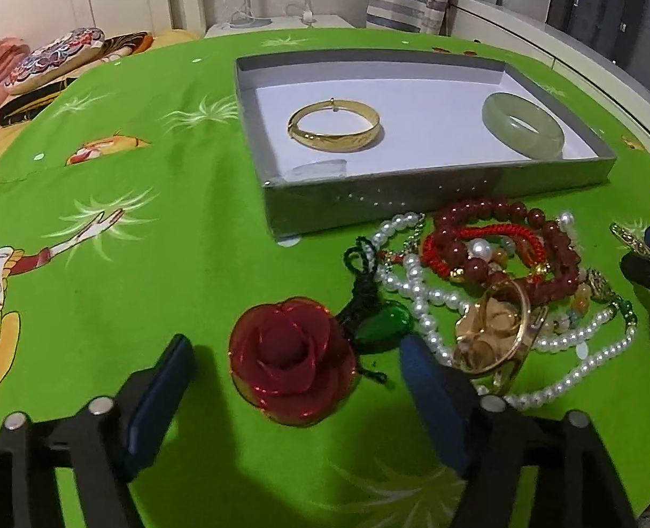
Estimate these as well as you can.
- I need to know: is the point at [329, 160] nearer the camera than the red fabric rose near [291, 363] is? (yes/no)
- no
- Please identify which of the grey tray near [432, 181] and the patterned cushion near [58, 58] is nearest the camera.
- the grey tray
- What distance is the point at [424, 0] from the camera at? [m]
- 0.749 m
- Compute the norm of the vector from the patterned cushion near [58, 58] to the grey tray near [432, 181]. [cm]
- 105.7 cm
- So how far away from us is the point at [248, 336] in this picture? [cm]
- 10.6 cm
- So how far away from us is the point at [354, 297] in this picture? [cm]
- 13.6 cm
